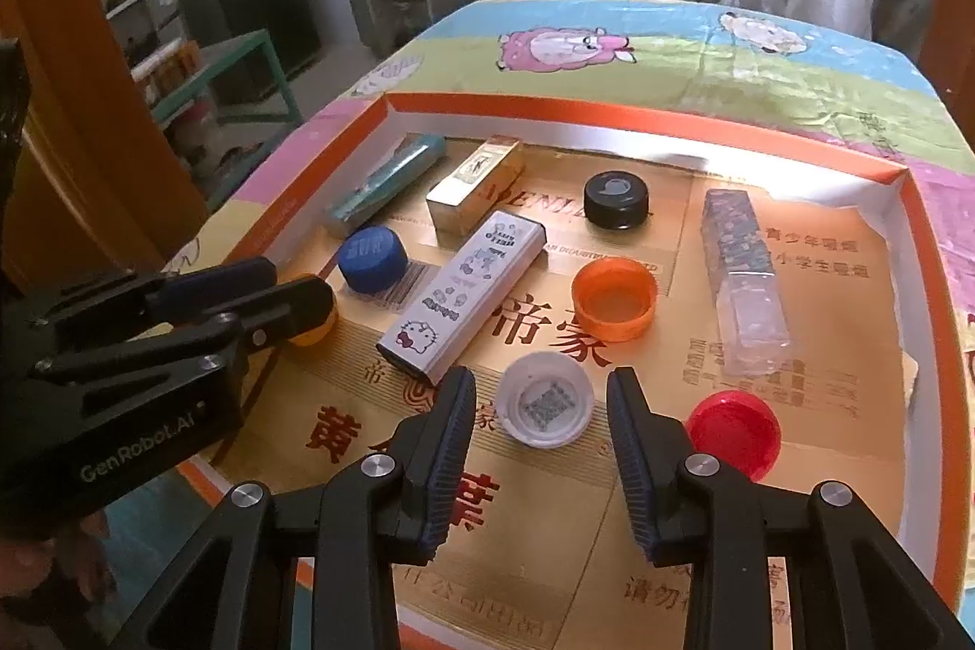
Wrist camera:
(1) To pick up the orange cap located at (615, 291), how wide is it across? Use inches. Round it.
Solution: Roughly 1 inch
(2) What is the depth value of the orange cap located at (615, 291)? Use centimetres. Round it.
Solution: Roughly 17 centimetres
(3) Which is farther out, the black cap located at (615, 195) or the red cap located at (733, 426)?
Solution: The black cap
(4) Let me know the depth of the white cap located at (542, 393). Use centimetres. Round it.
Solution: Roughly 14 centimetres
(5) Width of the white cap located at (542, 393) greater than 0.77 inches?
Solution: Yes
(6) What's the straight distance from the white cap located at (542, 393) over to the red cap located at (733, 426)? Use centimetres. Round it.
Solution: Roughly 6 centimetres
